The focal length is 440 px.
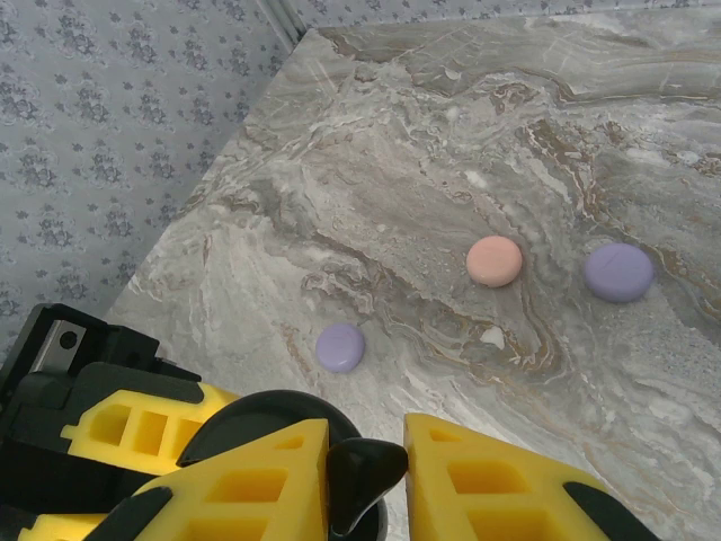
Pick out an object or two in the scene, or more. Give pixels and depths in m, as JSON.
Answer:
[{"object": "marble table", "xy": [451, 145], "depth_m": 0.508}, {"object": "black earbud", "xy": [364, 476], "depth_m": 0.079}, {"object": "case", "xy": [265, 415], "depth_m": 0.103}]

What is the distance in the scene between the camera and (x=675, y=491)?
28.5cm

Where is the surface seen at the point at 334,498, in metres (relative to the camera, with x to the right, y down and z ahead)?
(-0.005, 0.043, 0.083)

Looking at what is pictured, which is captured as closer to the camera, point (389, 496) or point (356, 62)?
point (389, 496)

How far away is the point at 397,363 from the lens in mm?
411

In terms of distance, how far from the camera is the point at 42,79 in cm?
56.1

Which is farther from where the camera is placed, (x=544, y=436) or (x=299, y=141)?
(x=299, y=141)

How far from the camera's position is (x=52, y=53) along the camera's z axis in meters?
0.562

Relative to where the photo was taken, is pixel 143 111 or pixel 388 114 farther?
pixel 143 111

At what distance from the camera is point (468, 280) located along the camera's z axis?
1.379 feet

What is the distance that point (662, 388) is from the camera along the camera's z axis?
0.314 meters

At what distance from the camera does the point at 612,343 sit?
0.342 meters

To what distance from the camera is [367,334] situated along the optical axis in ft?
1.439

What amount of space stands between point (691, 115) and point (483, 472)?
1.544ft

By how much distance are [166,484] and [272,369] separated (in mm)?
414

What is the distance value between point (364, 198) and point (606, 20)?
344 mm

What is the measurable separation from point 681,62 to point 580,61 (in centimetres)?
9.4

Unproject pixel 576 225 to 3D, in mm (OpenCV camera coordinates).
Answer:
(196, -41, 400)
